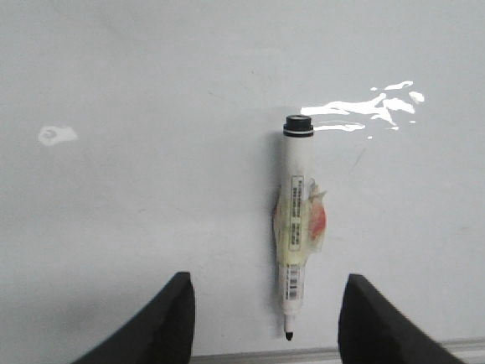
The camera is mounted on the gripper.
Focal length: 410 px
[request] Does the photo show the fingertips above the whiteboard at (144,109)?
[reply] no
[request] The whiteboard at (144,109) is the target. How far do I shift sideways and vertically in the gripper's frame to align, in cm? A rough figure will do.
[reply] 7 cm to the left / 3 cm up
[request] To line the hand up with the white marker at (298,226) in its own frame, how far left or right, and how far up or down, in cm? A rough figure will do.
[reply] 2 cm to the right / 3 cm down
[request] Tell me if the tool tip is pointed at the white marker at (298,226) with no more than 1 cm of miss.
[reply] no
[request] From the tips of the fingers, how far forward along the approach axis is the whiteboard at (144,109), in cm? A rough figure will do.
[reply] roughly 13 cm
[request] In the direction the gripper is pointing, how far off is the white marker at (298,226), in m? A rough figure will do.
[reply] roughly 0.10 m
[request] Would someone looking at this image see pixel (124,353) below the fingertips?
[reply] yes
